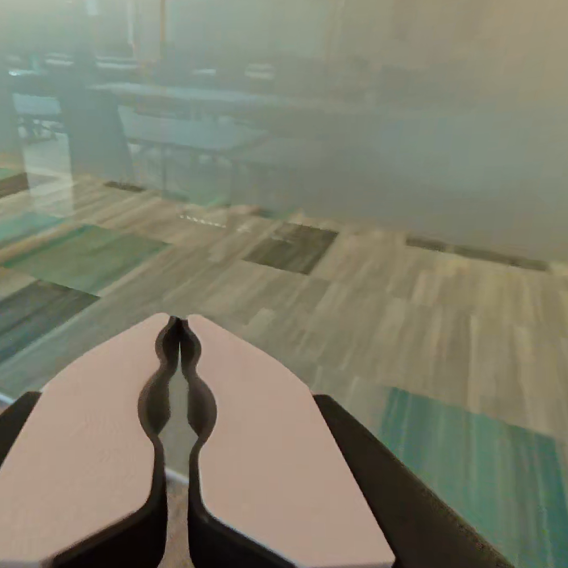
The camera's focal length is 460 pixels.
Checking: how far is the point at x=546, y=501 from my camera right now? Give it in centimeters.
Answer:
166.7
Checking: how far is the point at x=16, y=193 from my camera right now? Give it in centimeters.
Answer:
118.6
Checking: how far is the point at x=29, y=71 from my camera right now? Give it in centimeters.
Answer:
103.5
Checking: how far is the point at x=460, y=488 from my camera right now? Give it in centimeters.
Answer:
164.5
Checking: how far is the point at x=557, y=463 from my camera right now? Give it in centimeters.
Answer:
185.7
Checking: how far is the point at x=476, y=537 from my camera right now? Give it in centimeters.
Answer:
7.1
